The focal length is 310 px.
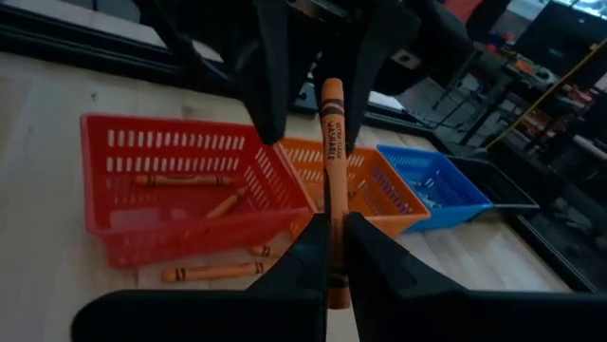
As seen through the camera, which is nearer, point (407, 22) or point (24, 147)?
point (407, 22)

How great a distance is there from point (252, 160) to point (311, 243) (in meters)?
0.248

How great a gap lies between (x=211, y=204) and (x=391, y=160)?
25.9 centimetres

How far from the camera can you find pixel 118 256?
0.629ft

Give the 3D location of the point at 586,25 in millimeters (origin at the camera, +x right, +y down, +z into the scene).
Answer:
(2061, -1080, 2248)

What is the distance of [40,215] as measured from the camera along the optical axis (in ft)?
0.693

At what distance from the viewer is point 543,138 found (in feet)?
8.683

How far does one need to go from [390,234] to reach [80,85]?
0.373 meters

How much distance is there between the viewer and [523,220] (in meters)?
0.516

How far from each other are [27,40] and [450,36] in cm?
40.7

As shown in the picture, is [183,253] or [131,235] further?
[183,253]

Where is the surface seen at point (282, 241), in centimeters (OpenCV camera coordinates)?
(-2.3, 6.5, 28.8)

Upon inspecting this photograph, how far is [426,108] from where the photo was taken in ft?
13.094

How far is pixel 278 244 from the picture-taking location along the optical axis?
0.283m

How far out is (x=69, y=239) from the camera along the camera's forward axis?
20.7 cm

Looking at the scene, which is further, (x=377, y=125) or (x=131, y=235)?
(x=377, y=125)

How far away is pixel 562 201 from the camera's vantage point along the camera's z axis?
2.294m

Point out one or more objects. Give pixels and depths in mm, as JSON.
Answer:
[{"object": "orange crayon", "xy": [332, 142], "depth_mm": 114}]
